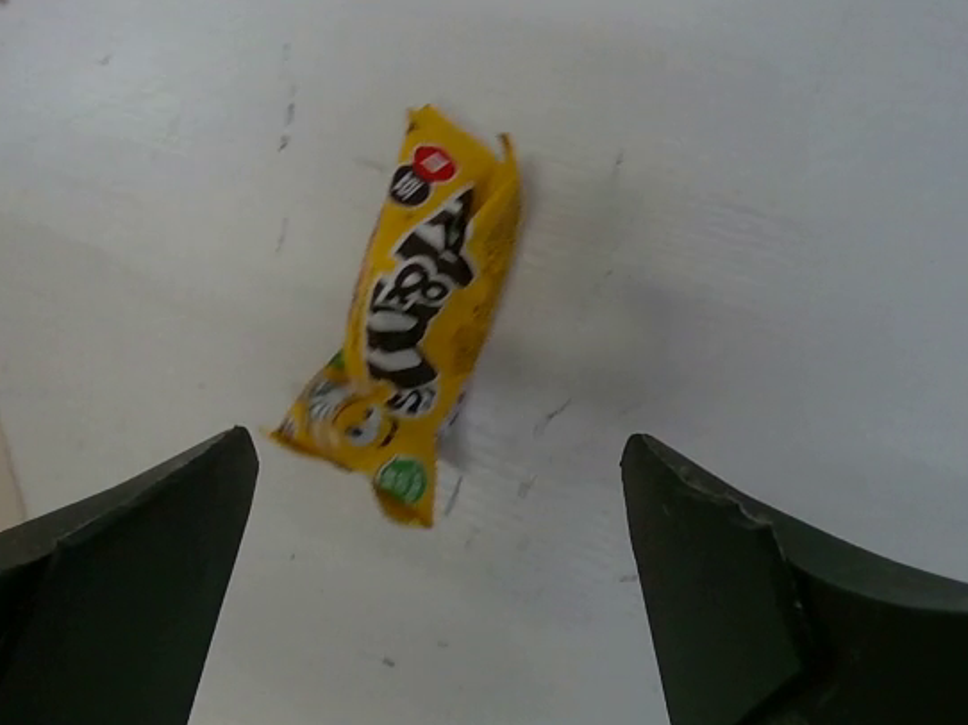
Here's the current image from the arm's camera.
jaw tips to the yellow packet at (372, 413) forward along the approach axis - 3 centimetres
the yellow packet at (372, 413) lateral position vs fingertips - 2 centimetres to the left
